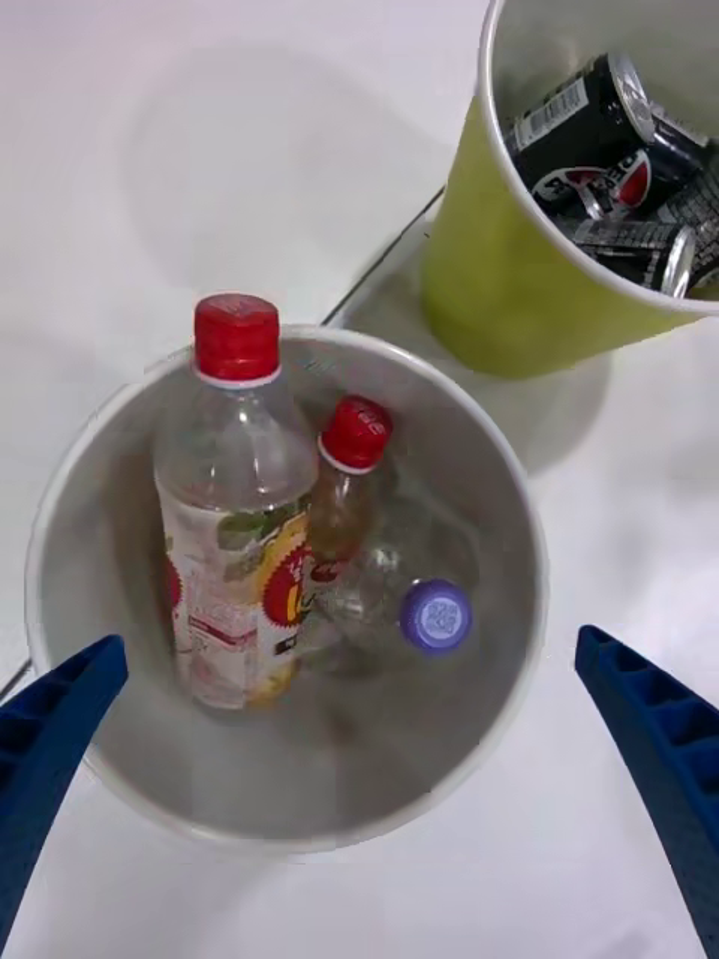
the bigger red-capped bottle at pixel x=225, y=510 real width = 6.1 centimeters
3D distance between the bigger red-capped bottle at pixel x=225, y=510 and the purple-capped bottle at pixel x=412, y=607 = 9.2 centimeters
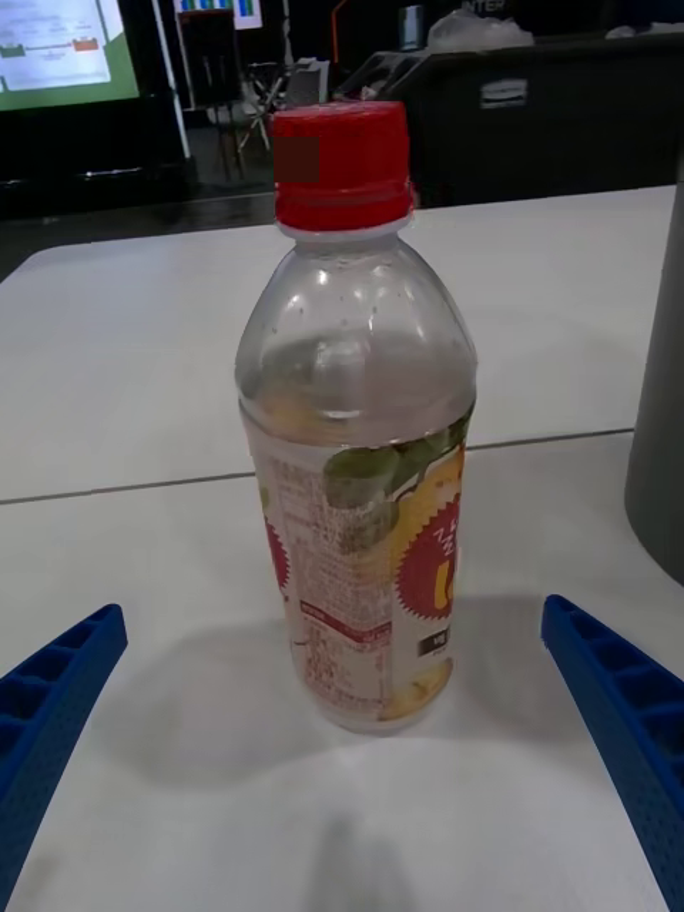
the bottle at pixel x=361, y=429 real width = 6.2 centimeters
